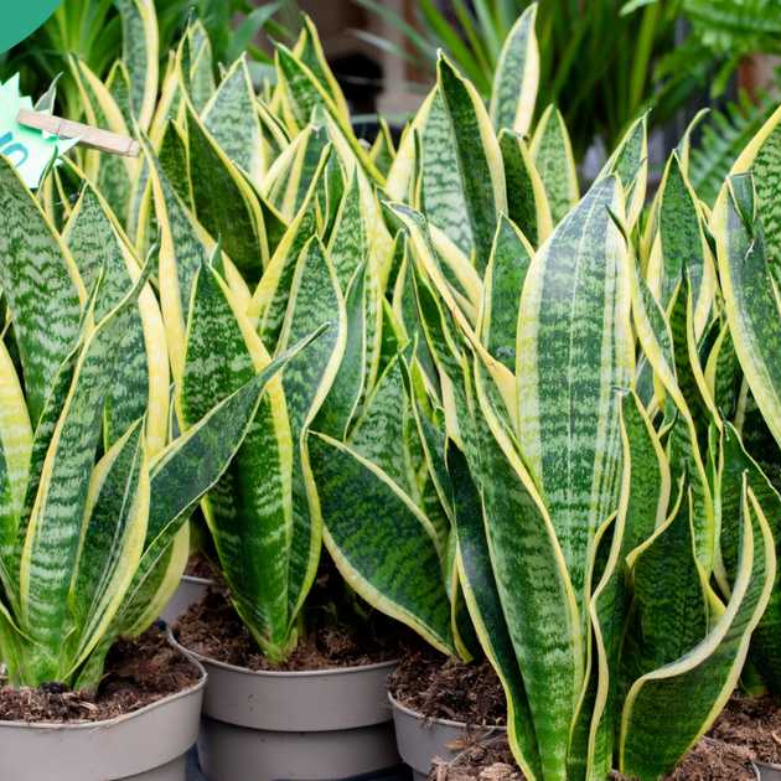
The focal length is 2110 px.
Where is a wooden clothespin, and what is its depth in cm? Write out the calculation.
Position in the image: (79, 133)
Endpoints: (17, 114), (141, 150)
Apparent span = sqrt((141 - 17)**2 + (150 - 114)**2) = 129 px
True span ~ 6.6 cm
Distance = focal length * true span / apparent span = 2110 * 6.6 / 129 = 108.0 cm
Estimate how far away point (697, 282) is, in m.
1.02
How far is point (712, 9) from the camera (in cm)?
174.0
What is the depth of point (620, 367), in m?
0.92
